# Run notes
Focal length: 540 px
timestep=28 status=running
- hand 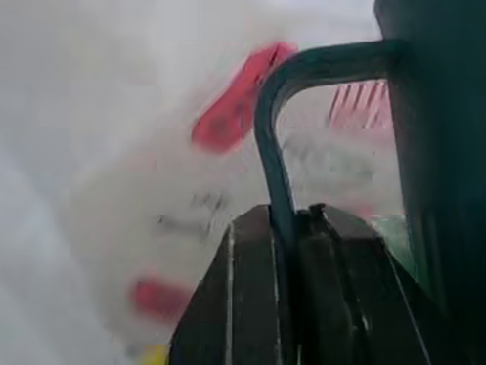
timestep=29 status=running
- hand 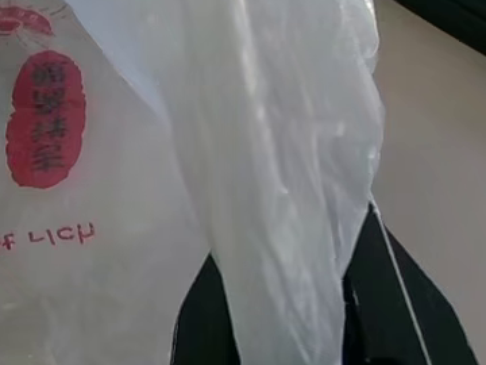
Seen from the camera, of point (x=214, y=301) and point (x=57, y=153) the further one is point (x=57, y=153).
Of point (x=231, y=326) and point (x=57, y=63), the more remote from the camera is point (x=57, y=63).
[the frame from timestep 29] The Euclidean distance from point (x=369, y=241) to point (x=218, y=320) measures 0.022 m.
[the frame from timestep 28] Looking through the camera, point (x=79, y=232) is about 0.199 m away.
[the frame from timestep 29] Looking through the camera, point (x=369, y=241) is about 0.071 m away.
